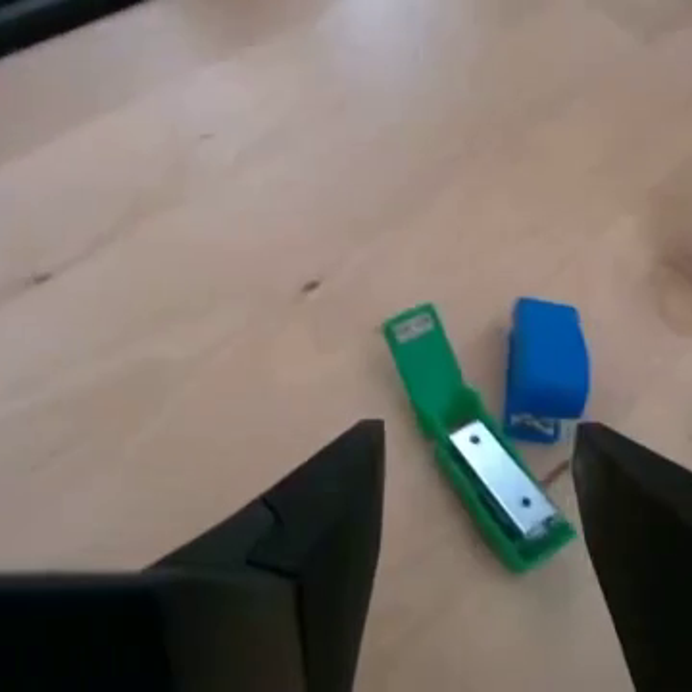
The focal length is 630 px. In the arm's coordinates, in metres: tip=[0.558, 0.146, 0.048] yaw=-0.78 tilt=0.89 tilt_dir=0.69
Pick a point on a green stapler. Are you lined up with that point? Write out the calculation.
Green stapler: at (473, 468)
Where the gripper would land, going straight down: (439, 531)
Offset right in the picture: about 0.007 m
Offset up in the picture: about 0.013 m
Picture right, in the arm's axes = (cos(yaw), sin(yaw)) = (cos(-0.78), sin(-0.78)) = (0.711, -0.703)
Picture up, in the arm's axes = (-sin(yaw), cos(yaw)) = (0.703, 0.711)
Move = offset right * picture right + offset up * picture up = 0.007 * (0.711, -0.703) + 0.013 * (0.703, 0.711) = (0.014, 0.004) m
Target = tip + move = (0.558, 0.146) + (0.014, 0.004) = (0.572, 0.150) m
Length of the move = sqrt(0.014^2 + 0.004^2) = 0.015 m
Lined up (within 0.02 m)? 0.015 < 0.02, so yes
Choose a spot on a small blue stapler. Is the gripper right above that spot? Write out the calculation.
Small blue stapler: at (544, 366)
Where the gripper would land, going straight down: (439, 531)
Offset right in the picture: about 0.024 m
Offset up in the picture: about 0.036 m
Picture right, in the arm's axes = (cos(yaw), sin(yaw)) = (cos(-0.78), sin(-0.78)) = (0.711, -0.703)
Picture up, in the arm's axes = (-sin(yaw), cos(yaw)) = (0.703, 0.711)
Move = offset right * picture right + offset up * picture up = 0.024 * (0.711, -0.703) + 0.036 * (0.703, 0.711) = (0.042, 0.009) m
Target = tip + move = (0.558, 0.146) + (0.042, 0.009) = (0.600, 0.155) m
Length of the move = sqrt(0.042^2 + 0.009^2) = 0.043 m
Lined up (within 0.02 m)? 0.043 >= 0.02, so no
